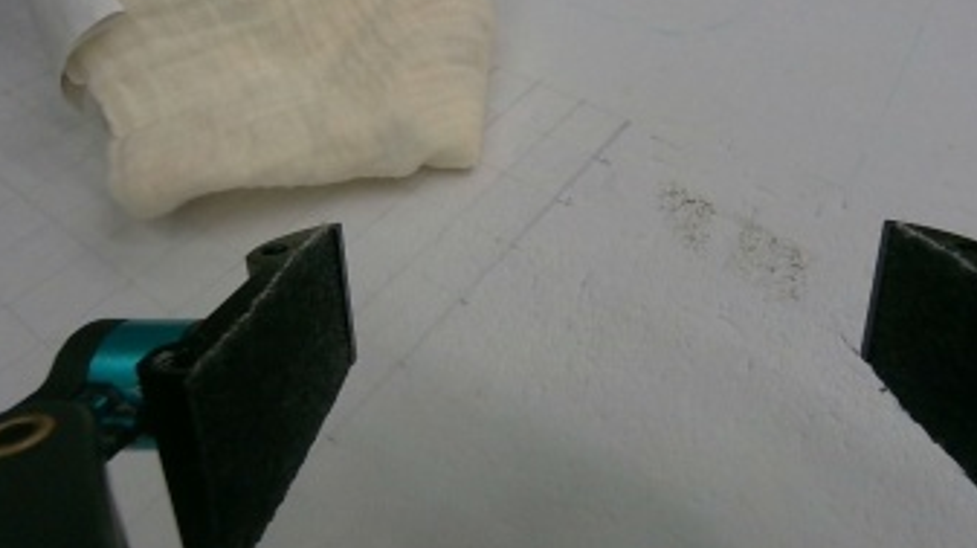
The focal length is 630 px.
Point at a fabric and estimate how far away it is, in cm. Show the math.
Location: (282, 71)
Edges: (67, 72), (487, 6)
Span in pixels = √((487 - 67)² + (72 - 6)²) = 425 px
Actual span ≈ 13.6 cm
Distance = focal length × actual span / span in pixels = 630 × 13.6 / 425 = 20.2 cm
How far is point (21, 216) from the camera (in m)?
0.19
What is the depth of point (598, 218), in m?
0.19
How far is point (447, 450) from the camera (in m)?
0.14
